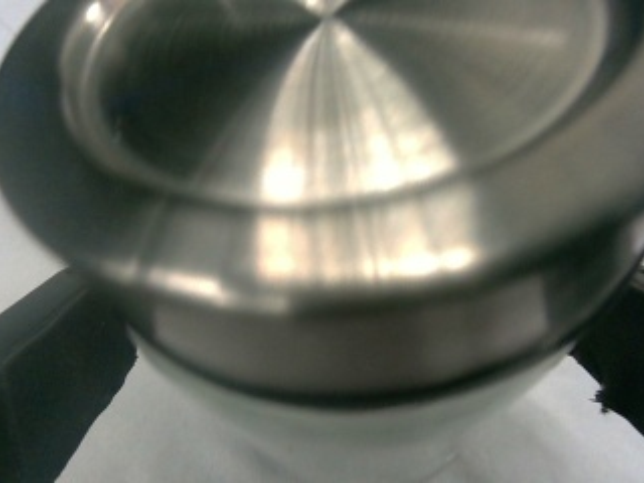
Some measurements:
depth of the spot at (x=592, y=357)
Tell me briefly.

It's about 3.2 inches away.

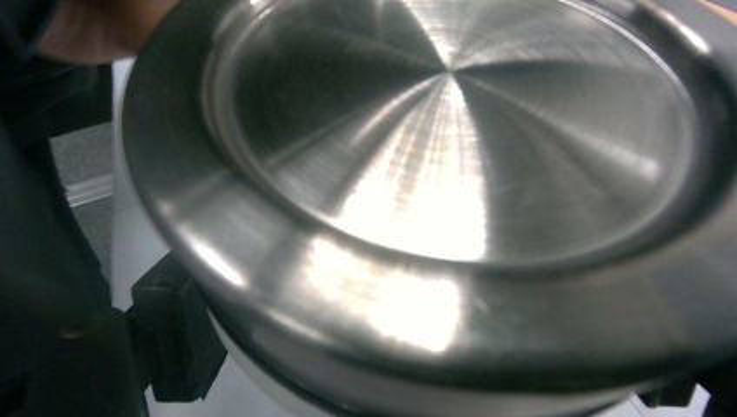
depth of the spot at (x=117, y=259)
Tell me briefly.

It's about 8.5 inches away.

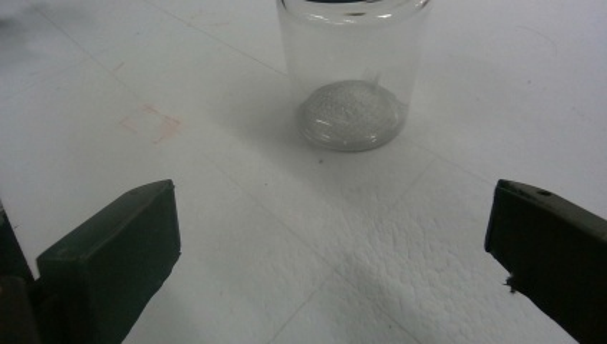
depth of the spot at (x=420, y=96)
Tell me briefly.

It's about 8.6 inches away.

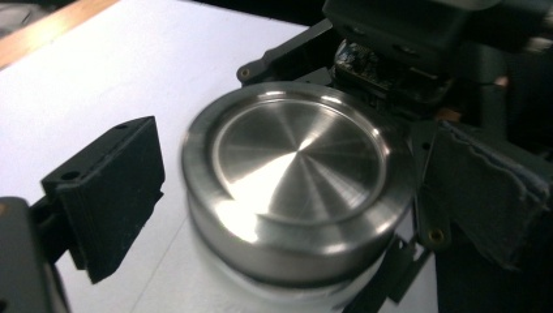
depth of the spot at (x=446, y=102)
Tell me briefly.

It's about 3.8 inches away.

